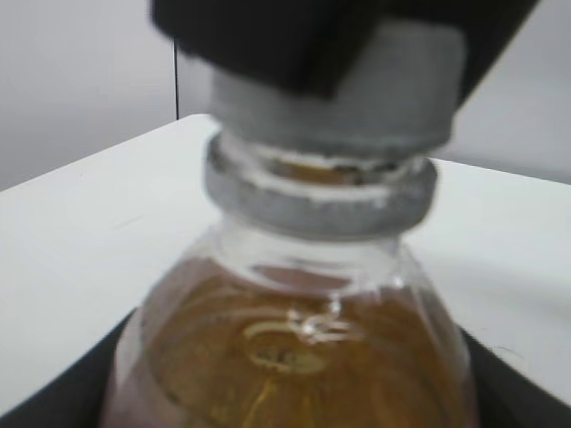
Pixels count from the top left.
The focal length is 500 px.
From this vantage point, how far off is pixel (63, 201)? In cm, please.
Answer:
46.4
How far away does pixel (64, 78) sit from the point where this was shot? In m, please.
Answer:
0.601
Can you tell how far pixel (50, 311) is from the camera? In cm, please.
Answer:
33.1
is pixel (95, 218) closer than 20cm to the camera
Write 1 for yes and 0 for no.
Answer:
0
